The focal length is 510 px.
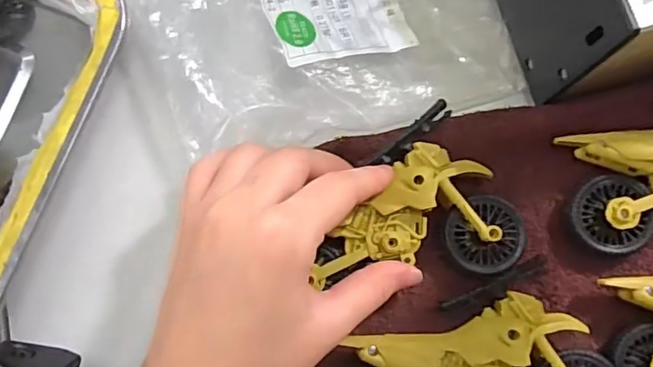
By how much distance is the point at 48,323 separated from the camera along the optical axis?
234 mm

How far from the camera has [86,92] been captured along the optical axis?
0.242 metres

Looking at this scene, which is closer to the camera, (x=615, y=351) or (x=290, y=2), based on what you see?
(x=615, y=351)

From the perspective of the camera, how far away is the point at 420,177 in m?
0.239

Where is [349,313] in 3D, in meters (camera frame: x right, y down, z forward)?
(0.009, 0.054, 0.211)

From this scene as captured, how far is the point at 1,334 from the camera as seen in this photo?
0.766 ft

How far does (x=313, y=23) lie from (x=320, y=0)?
1.7cm

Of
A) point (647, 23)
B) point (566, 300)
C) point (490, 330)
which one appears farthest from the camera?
point (566, 300)

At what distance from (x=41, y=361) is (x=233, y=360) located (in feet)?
0.240

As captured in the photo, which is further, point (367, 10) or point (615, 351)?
point (367, 10)

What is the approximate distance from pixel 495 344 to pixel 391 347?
4.4 centimetres

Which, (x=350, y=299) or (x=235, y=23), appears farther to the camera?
(x=235, y=23)

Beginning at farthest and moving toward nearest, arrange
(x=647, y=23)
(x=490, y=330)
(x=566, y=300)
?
(x=566, y=300) → (x=490, y=330) → (x=647, y=23)

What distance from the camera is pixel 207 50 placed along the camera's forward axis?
0.252 m

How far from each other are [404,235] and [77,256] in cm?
16.0

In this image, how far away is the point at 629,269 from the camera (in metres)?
0.261

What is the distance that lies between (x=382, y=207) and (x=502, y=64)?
101 mm

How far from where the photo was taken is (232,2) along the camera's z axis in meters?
0.264

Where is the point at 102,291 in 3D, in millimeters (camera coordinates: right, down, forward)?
(-114, 55, 244)

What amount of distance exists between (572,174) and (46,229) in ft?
0.841

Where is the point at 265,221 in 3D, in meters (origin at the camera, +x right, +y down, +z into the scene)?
(-0.022, 0.014, 0.179)

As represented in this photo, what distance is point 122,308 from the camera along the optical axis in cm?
24.7

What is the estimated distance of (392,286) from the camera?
0.228 meters
